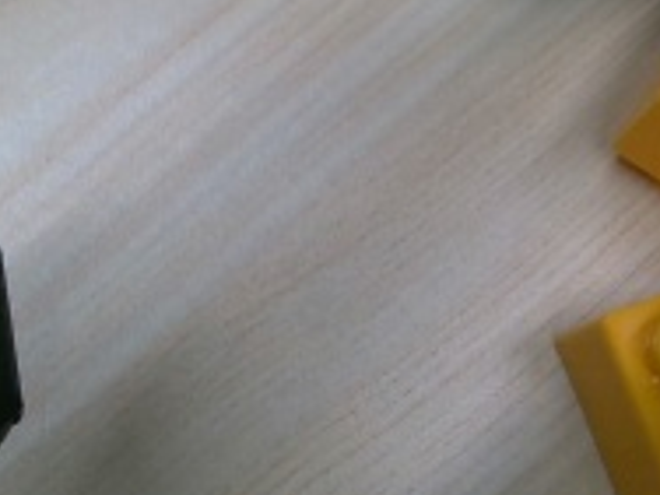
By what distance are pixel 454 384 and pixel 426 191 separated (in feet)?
0.102

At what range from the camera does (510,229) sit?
0.404 feet

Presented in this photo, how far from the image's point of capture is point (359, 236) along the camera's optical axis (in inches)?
4.79

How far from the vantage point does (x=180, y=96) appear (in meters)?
0.127

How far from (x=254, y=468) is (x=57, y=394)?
0.031 metres

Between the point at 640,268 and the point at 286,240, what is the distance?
0.057 metres

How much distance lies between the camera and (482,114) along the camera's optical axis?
128 mm

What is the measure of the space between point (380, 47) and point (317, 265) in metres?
0.040

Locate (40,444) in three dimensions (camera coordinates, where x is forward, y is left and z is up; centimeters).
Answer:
(11.1, 4.3, -2.9)

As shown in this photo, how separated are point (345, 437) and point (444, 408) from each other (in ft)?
0.050

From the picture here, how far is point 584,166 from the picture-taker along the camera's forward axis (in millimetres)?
126

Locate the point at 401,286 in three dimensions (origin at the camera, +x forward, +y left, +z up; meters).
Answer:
(0.120, -0.011, -0.006)

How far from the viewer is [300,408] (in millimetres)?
114

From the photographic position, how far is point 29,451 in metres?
0.111

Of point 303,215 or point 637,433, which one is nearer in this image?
point 637,433

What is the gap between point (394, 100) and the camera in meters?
0.128

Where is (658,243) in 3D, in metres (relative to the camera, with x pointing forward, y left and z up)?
(0.123, -0.053, 0.001)

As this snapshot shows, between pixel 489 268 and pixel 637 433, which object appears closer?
pixel 637 433

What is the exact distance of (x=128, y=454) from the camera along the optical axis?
0.366 ft

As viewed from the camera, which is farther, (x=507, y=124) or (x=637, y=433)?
(x=507, y=124)

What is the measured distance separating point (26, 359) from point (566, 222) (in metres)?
0.087
